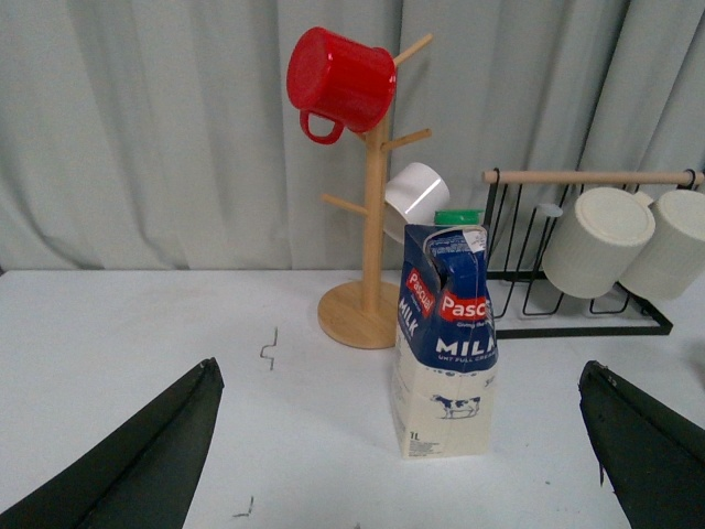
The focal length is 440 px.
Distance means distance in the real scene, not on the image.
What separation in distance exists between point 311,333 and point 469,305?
0.270 m

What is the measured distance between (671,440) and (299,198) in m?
0.490

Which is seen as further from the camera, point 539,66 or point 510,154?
point 510,154

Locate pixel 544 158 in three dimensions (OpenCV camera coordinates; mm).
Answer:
(231, -136, 526)

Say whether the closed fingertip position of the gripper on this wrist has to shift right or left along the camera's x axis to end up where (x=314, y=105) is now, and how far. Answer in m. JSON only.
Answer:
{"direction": "left", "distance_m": 0.039}

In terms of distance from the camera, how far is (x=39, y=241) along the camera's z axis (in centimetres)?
57.8

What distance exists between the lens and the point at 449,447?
359 millimetres

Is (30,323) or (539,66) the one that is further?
(30,323)

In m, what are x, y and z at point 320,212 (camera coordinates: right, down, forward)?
(-0.040, -0.074, 0.550)

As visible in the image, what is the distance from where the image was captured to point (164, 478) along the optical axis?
77 millimetres

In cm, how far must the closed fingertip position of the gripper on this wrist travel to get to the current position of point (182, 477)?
4.9

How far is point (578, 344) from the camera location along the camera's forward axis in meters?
0.498

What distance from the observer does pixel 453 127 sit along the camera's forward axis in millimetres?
492

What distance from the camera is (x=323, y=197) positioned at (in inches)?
16.39

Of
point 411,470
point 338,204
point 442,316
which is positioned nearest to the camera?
point 442,316

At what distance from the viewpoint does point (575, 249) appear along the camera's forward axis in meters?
0.438

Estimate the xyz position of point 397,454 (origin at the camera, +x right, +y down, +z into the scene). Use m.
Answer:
(0.038, 0.155, 0.372)

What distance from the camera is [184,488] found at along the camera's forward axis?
8.4cm

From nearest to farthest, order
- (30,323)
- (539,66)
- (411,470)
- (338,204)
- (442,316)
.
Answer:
(442,316) → (411,470) → (338,204) → (539,66) → (30,323)

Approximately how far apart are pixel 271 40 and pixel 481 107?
23.5cm

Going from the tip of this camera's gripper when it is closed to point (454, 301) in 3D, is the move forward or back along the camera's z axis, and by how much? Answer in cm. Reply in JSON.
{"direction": "forward", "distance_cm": 17.0}

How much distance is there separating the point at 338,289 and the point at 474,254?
30.7 cm

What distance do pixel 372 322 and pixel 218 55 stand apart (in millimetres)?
328

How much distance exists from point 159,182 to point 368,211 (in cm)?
26.8

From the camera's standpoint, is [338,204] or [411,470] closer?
[411,470]

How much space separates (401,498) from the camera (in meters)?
0.339

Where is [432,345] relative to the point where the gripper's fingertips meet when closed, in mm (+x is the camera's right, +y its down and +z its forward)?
(45, 29, 195)
